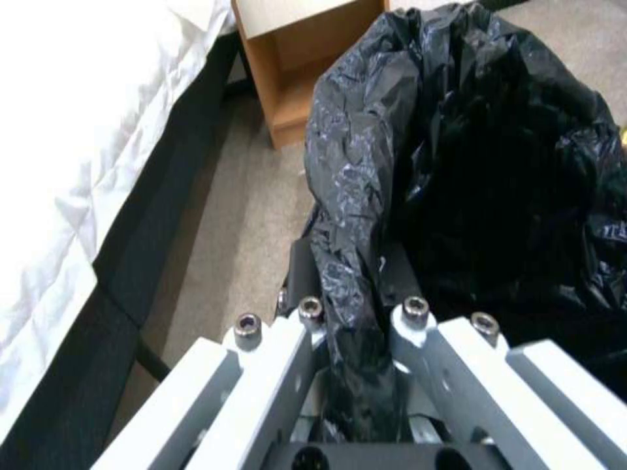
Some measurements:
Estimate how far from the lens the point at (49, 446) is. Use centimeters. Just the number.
34.9
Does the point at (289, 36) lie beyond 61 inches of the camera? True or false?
False.
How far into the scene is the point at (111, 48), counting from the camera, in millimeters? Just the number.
453
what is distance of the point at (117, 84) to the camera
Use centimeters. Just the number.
45.3
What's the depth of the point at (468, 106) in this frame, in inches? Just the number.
6.3
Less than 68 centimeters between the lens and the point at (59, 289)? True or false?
True.
